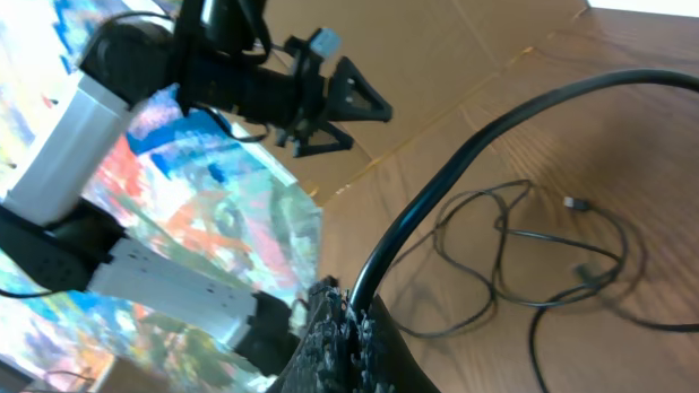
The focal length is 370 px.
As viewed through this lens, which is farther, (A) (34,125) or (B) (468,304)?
(A) (34,125)

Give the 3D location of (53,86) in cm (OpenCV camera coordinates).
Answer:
(-72.7, -27.1, 87.9)

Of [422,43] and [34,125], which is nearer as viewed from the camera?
[422,43]

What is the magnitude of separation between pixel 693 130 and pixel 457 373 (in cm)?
40.3

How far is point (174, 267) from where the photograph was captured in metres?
0.47

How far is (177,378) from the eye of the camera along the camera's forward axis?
1519mm

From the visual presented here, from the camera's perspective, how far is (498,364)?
0.41 metres

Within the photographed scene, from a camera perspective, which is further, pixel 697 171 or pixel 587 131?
pixel 587 131

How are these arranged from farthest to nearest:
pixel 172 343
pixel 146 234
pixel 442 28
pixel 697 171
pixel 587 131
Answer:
1. pixel 172 343
2. pixel 146 234
3. pixel 442 28
4. pixel 587 131
5. pixel 697 171

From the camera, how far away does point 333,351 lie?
6.8 centimetres

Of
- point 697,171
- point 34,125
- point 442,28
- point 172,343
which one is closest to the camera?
point 697,171

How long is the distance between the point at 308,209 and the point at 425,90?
1.574ft

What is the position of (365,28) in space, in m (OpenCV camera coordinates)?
(0.036, -0.373, 0.809)

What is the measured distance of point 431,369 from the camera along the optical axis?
45.8 centimetres

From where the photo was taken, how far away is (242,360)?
50.0cm

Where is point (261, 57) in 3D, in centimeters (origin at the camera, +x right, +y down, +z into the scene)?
(-8.6, -13.7, 35.6)

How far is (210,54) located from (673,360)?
48.4 centimetres

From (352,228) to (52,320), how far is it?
1.27m

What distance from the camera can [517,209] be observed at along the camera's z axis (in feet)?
1.78

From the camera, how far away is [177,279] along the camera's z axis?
464 millimetres

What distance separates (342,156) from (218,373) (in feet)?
3.63

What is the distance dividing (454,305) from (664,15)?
0.60 m

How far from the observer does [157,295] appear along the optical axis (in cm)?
44.7
